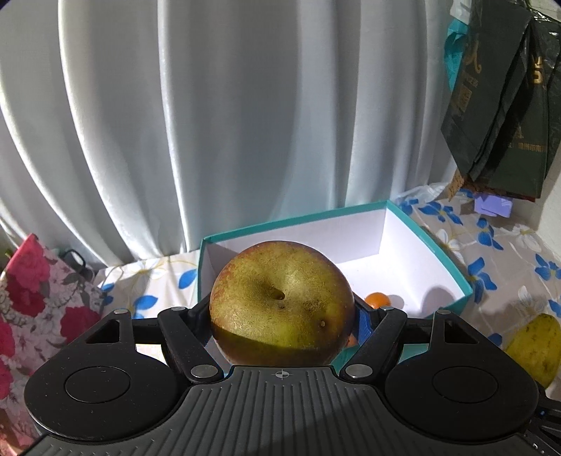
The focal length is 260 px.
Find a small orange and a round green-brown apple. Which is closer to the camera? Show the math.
Small orange: pixel (378, 298), depth: about 31.7 cm
Round green-brown apple: pixel (283, 304), depth: about 9.9 cm
Comparison: 9.9 < 31.7
Closer: round green-brown apple
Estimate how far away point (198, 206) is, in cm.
44.6
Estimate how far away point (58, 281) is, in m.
0.312
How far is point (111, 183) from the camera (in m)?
0.364
